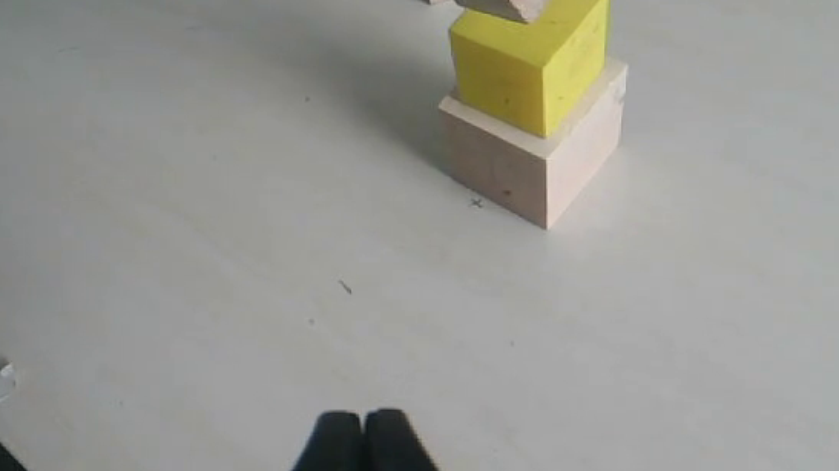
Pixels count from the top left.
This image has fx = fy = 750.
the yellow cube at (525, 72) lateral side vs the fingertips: Right.
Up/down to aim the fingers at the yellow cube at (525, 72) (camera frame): Up.
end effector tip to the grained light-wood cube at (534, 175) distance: 35.4 centimetres.
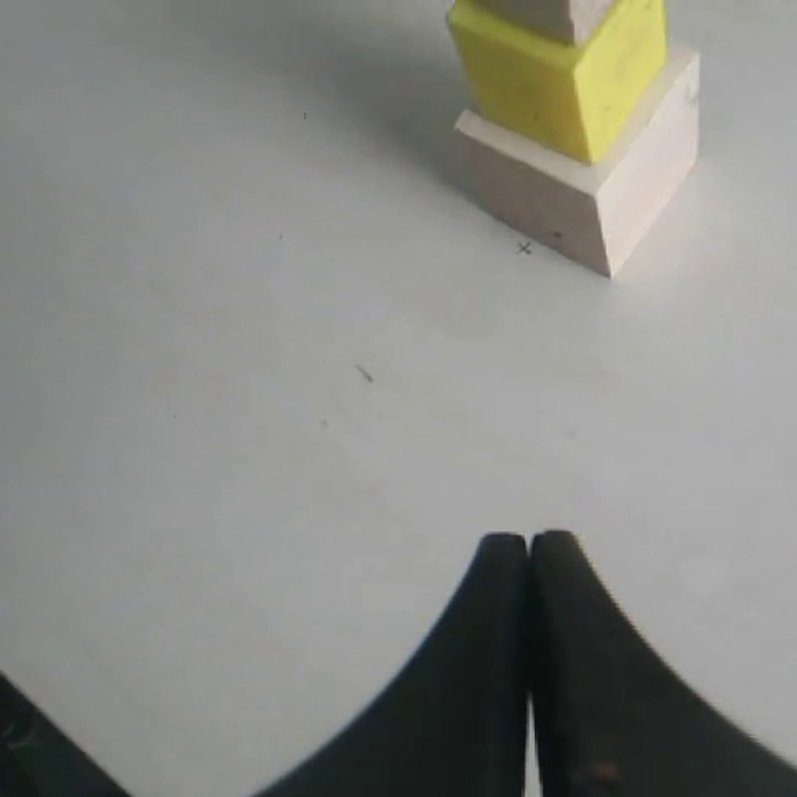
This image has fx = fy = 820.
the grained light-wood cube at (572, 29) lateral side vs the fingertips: Right.
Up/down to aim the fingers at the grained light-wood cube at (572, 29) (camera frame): Up.
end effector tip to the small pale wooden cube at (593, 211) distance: 26.9 centimetres.
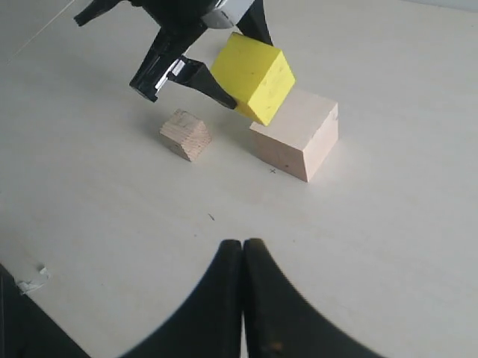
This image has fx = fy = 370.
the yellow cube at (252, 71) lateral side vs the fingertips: Right.
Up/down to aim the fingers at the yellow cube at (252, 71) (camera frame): Up.
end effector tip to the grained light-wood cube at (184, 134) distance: 41.7 centimetres.
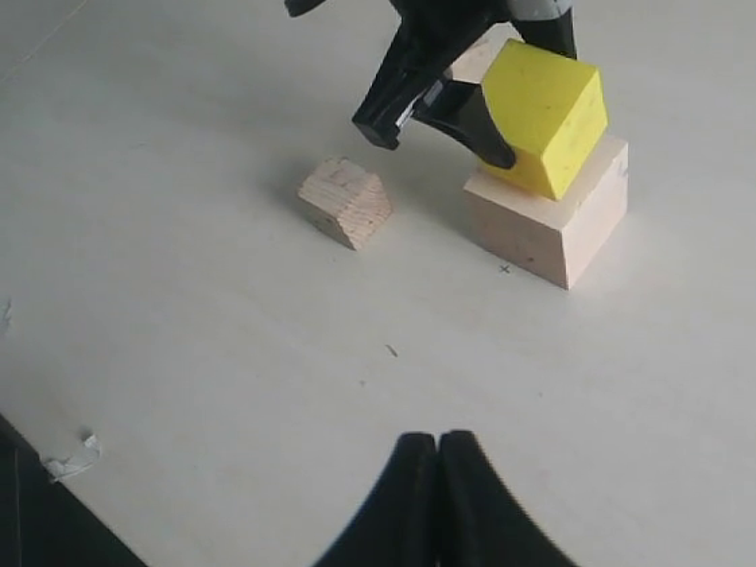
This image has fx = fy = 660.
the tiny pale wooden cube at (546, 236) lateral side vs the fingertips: Right.
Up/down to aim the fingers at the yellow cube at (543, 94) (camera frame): Up.
